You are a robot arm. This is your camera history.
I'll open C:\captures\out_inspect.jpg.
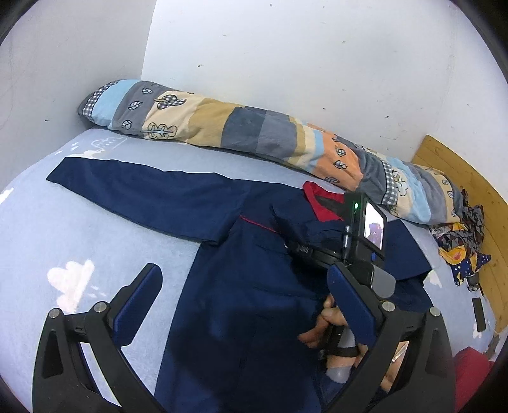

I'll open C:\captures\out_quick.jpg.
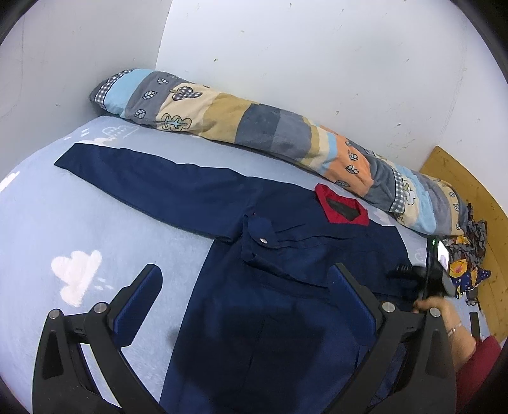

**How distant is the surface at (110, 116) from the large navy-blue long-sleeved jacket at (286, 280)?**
809 mm

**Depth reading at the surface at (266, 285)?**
255 mm

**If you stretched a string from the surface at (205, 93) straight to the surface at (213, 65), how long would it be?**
494 mm

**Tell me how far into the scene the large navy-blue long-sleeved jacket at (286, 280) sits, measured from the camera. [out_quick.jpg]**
268 mm

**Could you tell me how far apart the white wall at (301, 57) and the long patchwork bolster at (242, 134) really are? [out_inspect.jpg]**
687 mm

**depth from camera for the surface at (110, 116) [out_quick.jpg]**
576 mm

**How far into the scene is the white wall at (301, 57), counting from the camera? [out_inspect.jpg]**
772 mm

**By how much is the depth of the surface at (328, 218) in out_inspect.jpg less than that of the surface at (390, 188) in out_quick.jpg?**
105 mm

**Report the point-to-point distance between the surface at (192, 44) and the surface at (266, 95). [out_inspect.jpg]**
520 mm

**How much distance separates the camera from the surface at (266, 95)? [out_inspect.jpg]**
929 mm

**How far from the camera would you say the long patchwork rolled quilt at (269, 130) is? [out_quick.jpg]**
542 mm

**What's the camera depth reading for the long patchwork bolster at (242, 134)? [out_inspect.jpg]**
553 mm

